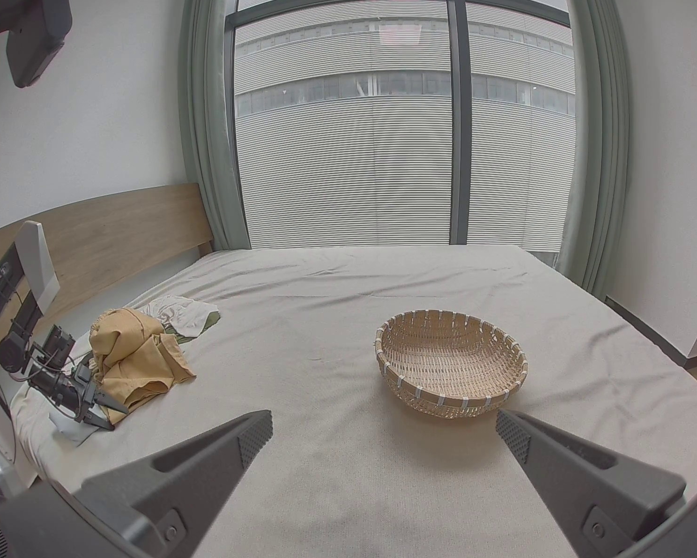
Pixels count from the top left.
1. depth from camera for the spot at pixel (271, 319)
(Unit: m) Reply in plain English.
The range from the camera to the spot at pixel (271, 319) is 0.70 m.
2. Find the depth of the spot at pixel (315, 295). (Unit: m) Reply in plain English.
The spot at pixel (315, 295) is at a depth of 0.82 m.
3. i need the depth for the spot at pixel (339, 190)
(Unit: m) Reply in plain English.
In this image, the depth of the spot at pixel (339, 190) is roughly 1.46 m.
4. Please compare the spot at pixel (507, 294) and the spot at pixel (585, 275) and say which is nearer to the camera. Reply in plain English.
Of the spot at pixel (507, 294) and the spot at pixel (585, 275), the lower depth value goes to the spot at pixel (507, 294).
